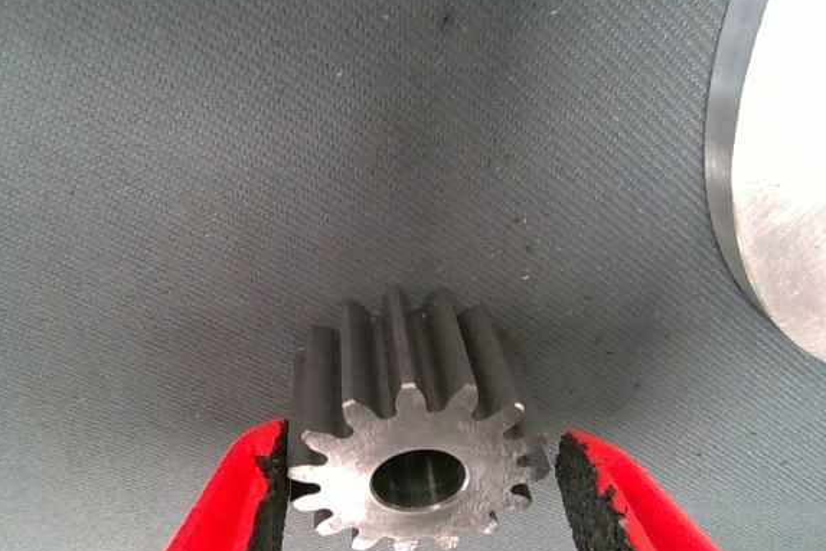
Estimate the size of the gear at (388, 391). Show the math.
Real size ~ 4.5 cm
Edge pixels: (354, 303), (449, 548)
Apparent size = sqrt((449 - 354)**2 + (548 - 303)**2) = 263 px
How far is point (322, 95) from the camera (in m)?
0.076
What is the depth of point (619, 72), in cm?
7.6
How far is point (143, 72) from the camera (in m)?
0.072
